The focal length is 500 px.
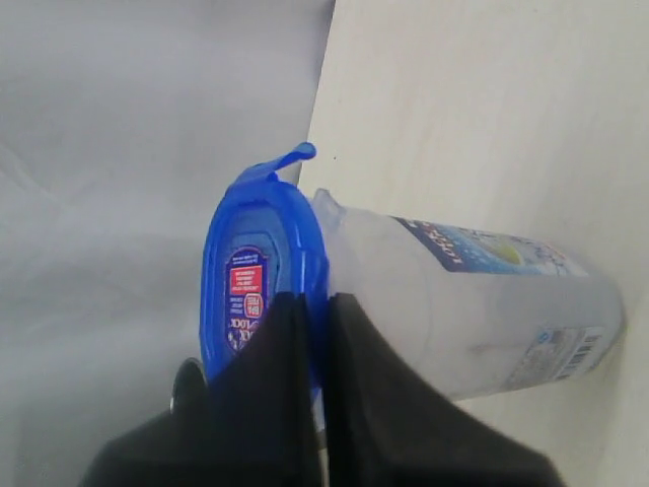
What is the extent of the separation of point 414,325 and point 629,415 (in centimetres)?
14.5

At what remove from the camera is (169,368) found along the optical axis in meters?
0.480

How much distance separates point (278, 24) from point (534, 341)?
36.7 cm

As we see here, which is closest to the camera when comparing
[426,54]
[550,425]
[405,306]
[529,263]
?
[405,306]

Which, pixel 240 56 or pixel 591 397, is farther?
pixel 240 56

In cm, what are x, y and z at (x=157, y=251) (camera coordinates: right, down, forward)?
(-14.7, 2.7, 44.7)

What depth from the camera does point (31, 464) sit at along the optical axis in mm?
436

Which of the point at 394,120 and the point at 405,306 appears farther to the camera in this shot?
the point at 394,120

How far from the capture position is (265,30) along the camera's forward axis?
0.450 metres

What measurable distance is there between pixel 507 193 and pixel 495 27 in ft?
0.334

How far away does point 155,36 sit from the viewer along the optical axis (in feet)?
1.335

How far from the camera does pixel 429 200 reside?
13.63 inches

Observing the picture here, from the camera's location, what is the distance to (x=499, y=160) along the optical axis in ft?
0.973

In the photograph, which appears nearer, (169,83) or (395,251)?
(395,251)

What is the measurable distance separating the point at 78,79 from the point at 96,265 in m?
0.150

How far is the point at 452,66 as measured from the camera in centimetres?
33.2

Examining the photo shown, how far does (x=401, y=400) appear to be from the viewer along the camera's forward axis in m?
0.072

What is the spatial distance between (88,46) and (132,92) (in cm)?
4.4

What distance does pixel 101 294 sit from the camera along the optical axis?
431 millimetres

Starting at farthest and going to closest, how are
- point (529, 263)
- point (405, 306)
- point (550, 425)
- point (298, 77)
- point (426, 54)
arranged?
point (298, 77), point (426, 54), point (550, 425), point (529, 263), point (405, 306)

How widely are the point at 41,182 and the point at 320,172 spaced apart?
0.232 m

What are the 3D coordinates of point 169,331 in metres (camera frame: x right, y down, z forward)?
(-0.143, 0.104, 0.471)

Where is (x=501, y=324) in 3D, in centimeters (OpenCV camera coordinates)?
(6.3, 3.6, 17.6)
